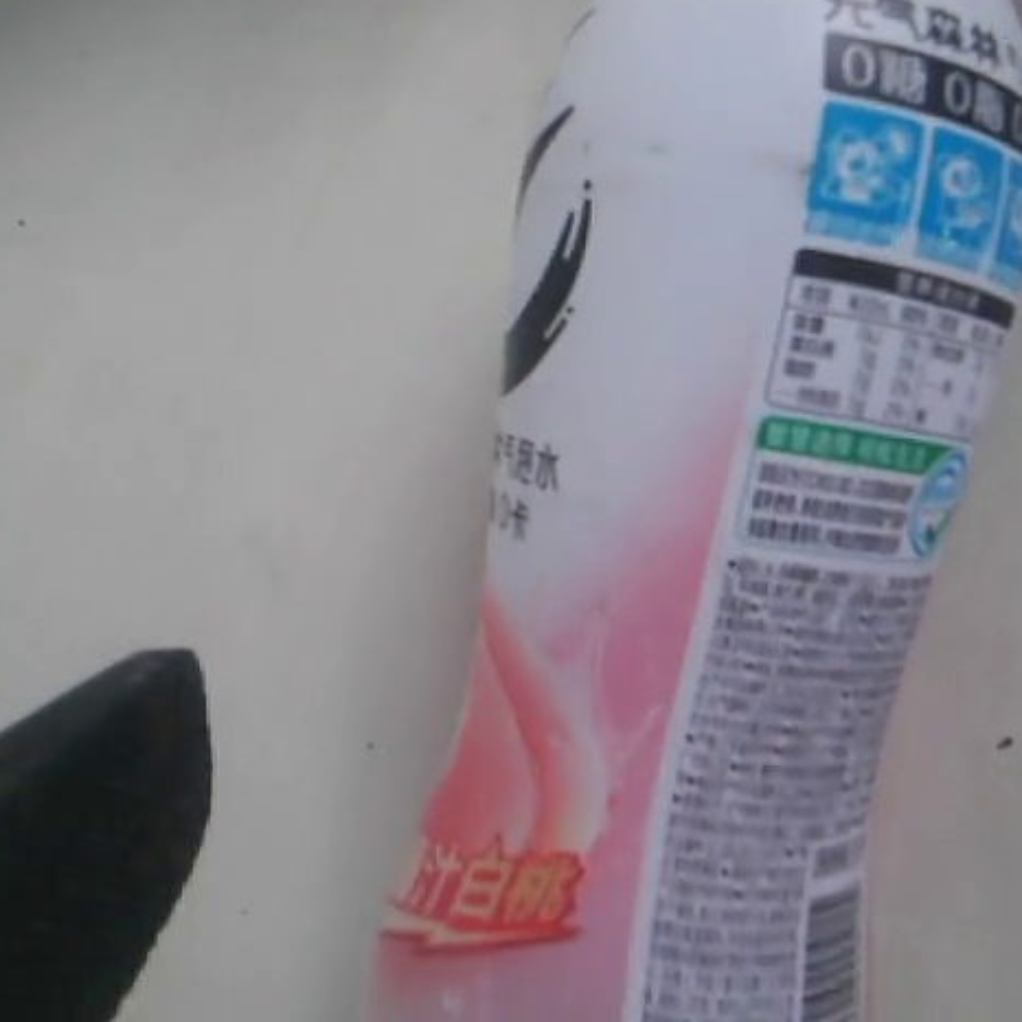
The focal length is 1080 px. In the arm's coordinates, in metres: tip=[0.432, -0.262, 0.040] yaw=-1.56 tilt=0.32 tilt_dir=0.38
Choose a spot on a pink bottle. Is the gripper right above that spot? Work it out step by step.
Pink bottle: pixel (687, 518)
Where the gripper would land: (652, 731)
Gap right in the image ≈ 0.003 m
Gap up in the image ≈ 0.024 m
Image right, in the arm's axes = (cos(yaw), sin(yaw)) = (cos(-1.56), sin(-1.56)) = (0.011, -1.000)
Image up, in the arm's axes = (-sin(yaw), cos(yaw)) = (1.000, 0.011)
Move = gap right · image right + gap up · image up = 0.003 · (0.011, -1.000) + 0.024 · (1.000, 0.011) = (0.024, -0.003) m
New position = tip + move = (0.432, -0.262) + (0.024, -0.003) = (0.456, -0.265) m
Distance to move = √(0.024² + (-0.003)²) = 0.024 m
Lined up (within 0.02 m)? 0.024 ≥ 0.02, so no
